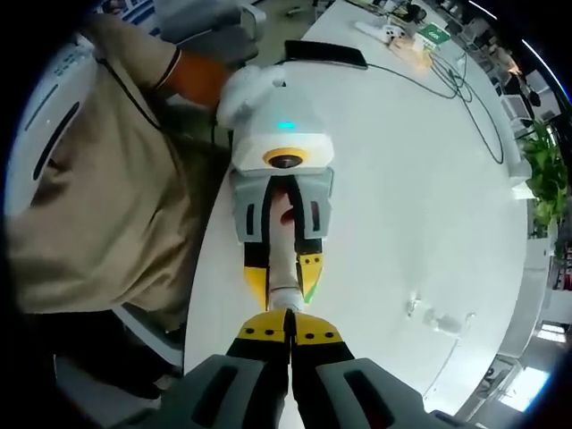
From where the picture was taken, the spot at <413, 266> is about 25.0 cm away.
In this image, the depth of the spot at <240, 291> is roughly 22.1 cm.
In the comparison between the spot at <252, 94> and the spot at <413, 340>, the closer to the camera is the spot at <252, 94>.
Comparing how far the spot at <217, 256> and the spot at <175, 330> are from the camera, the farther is the spot at <175, 330>.
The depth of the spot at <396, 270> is 24.6 cm.
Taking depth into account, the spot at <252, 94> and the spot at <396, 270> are 27.7 cm apart.
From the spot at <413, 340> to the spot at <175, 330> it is 44.4 cm.
